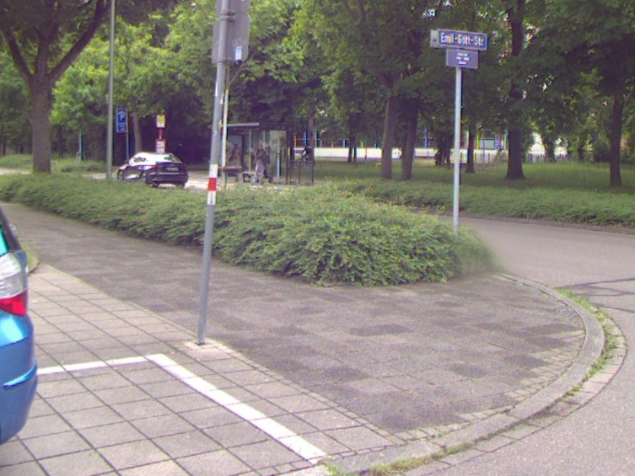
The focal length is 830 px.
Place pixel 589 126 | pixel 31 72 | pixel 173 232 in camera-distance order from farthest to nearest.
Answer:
pixel 589 126
pixel 31 72
pixel 173 232

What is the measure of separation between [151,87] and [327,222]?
35370mm

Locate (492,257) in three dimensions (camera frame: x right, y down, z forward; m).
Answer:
(2.47, 0.24, 12.10)

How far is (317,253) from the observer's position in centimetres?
970

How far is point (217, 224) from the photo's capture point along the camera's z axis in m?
11.2

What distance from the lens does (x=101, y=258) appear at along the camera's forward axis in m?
10.2

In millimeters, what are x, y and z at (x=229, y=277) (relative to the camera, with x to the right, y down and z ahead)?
(-954, 406, 9024)

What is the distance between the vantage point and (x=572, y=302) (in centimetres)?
853

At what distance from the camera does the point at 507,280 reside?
386 inches

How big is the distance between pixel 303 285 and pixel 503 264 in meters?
3.46

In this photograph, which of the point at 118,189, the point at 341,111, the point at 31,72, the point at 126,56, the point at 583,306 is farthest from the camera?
the point at 126,56

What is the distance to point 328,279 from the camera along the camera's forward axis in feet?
30.6

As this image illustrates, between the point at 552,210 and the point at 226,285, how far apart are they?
494 inches

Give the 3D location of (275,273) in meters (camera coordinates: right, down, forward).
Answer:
(-0.50, 0.38, 9.68)

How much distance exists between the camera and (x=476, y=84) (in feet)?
101

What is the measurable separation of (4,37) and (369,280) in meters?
18.5

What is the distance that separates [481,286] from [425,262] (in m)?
1.05

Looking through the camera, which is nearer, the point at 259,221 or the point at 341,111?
the point at 259,221

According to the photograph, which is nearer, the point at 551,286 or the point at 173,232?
the point at 551,286

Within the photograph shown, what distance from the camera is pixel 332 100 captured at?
32468 millimetres

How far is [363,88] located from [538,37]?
29.4 ft

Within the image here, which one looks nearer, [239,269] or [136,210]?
[239,269]

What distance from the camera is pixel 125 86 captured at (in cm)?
4380
